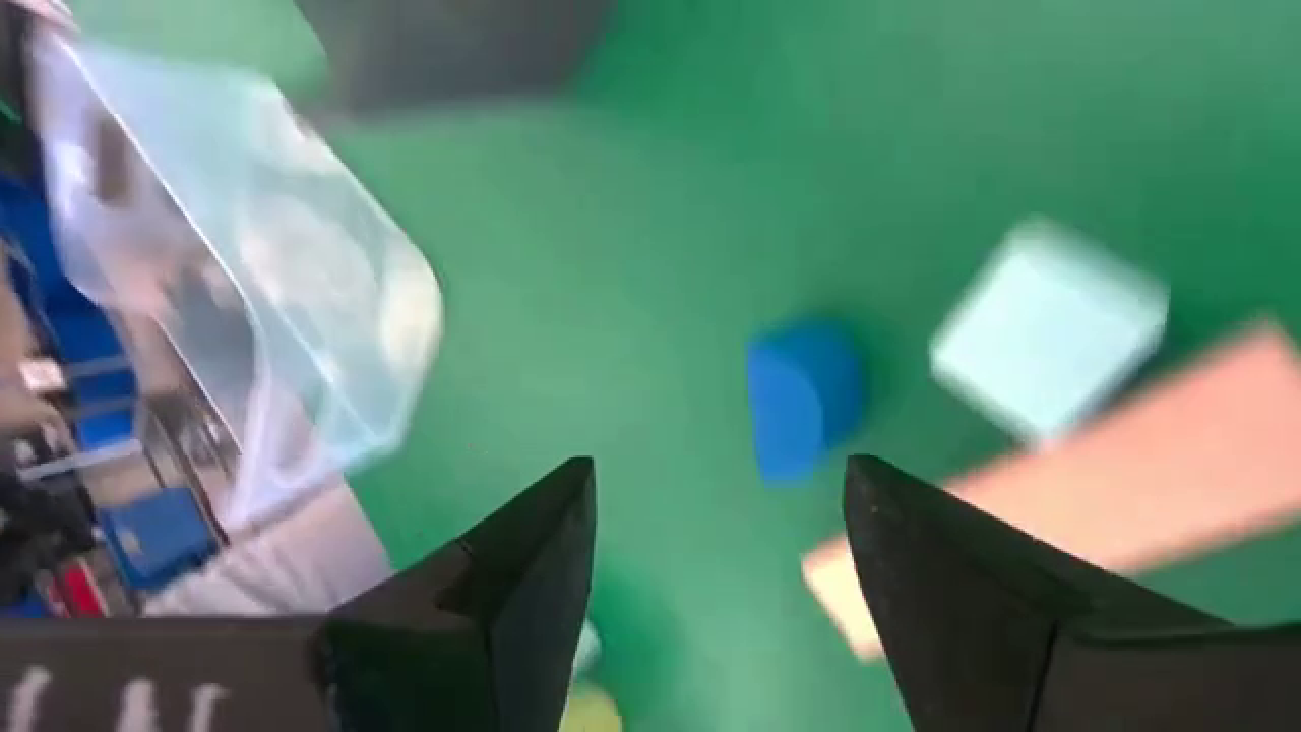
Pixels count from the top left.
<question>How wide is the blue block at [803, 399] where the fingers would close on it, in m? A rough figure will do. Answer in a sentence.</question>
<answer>The width across the blue block at [803, 399] works out to 0.03 m.</answer>
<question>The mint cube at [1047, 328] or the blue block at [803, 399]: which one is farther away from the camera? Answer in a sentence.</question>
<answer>For the mint cube at [1047, 328] versus the blue block at [803, 399], the deeper object is the blue block.</answer>
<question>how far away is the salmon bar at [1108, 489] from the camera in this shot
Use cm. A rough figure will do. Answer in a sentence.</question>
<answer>The z-distance from the camera to the salmon bar at [1108, 489] is 13 cm.</answer>
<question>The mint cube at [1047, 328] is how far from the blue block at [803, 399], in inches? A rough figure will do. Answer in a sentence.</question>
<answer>Taking depth into account, the blue block at [803, 399] and the mint cube at [1047, 328] are 2 in apart.</answer>
